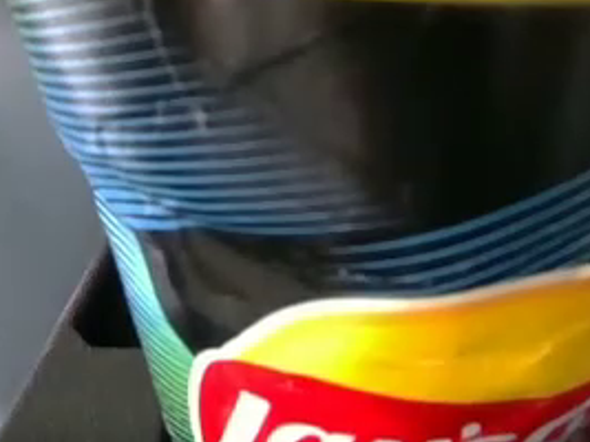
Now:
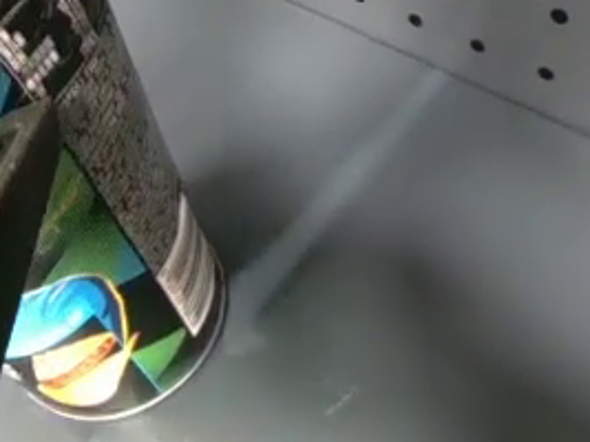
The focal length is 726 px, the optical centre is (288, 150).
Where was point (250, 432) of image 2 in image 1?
out of view
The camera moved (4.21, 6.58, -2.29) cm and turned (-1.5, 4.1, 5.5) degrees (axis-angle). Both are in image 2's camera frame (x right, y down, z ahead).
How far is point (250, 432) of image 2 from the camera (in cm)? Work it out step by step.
Same point in image 1: out of view, so can't triangulate
Depth ~ 20.3 cm
